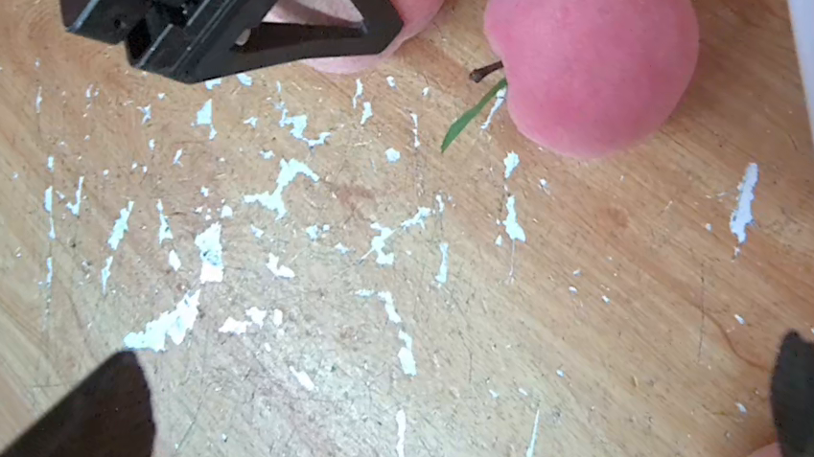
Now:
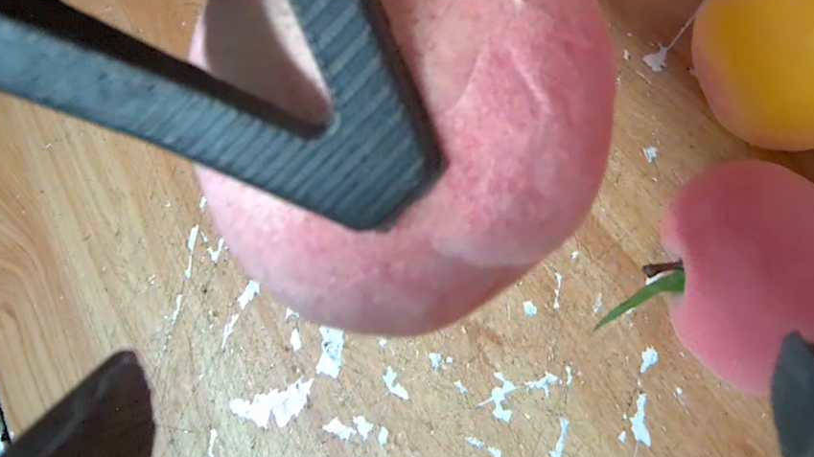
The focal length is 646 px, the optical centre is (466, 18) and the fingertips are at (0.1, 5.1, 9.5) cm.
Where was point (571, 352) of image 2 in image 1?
[439, 181]
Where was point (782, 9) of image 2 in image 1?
out of view
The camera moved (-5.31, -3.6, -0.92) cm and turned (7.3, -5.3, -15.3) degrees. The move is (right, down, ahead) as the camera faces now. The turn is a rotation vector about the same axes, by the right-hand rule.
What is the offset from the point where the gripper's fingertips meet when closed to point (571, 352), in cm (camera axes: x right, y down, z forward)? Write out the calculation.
In image 1: (439, 181)
Lens distortion: small
Corrected for the turn = (439, 181) rotated by (-7.3, 5.3, 15.3) degrees = (443, 265)
Parallax in x = 443 - 571 = -128 px
Pixels from centre = 443 - 466 = -23 px
Depth = (focal length · move right - pixels from centre · move ahead) / parallax = (646 · (-5.31) - (-23) · (-0.92)) / (-128) = (-3430.26 - 21.16) / (-128) = -3451.42 / (-128) = 27.0 cm
Right of the camera ≈ 4.4 cm
Down from the camera ≈ 13.0 cm
From the fingertips = (right, down, depth) - fingertips = (4.4, 13.0, 27.0) - (0.1, 5.1, 9.5) = (4.3, 7.9, 17.5) cm
If I closed now, would that point be between the fingertips? no
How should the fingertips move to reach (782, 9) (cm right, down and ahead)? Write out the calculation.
In image 1: out of view, so can't triangulate
Depth ≈ 23.9 cm
Right of the camera = (x - centre x) · depth / focal length = (782 - 466) · 23.9 / 646 = 11.7 cm
Down from the camera = (y - centre y) · depth / focal length = (9 - 18) · 23.9 / 646 = -0.3 cm
From the fingertips = (right, down, depth) - fingertips = (11.7, -0.3, 23.9) - (0.1, 5.1, 9.5) = (11.6, -5.4, 14.4) cm
If I closed now, would that point be between the fingertips? no
